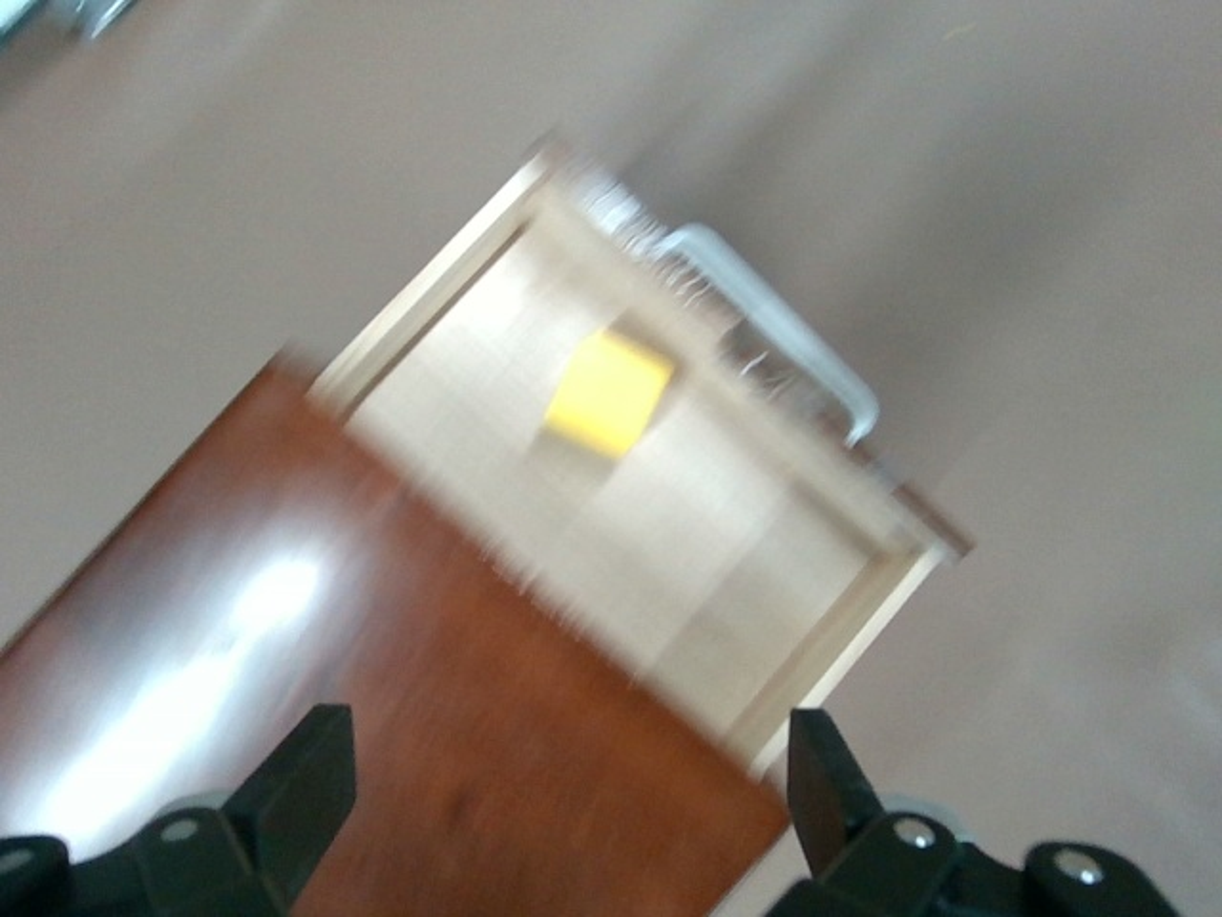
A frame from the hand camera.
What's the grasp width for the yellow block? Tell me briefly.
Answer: Just about 5.4 cm.
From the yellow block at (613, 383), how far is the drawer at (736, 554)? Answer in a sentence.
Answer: It comes to 14.0 cm.
